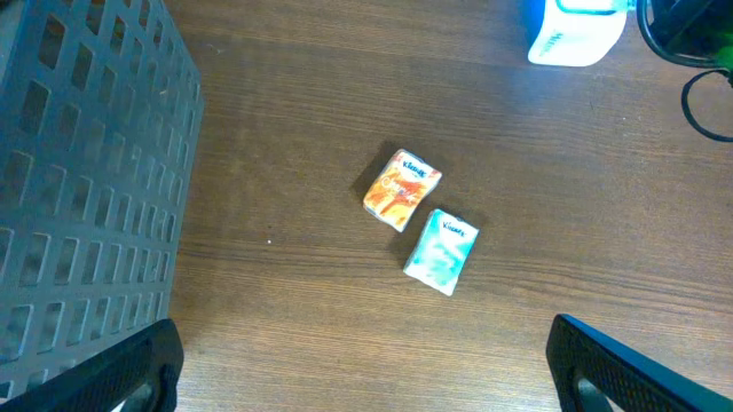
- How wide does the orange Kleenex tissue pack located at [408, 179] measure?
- Probably around 50 millimetres.
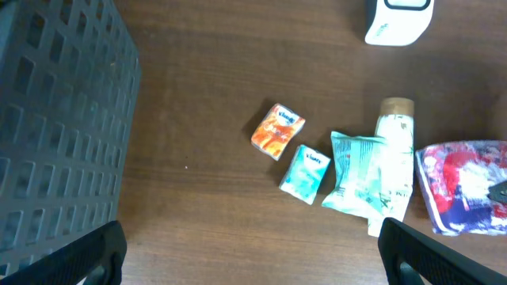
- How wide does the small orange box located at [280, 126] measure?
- Probably around 50 millimetres.
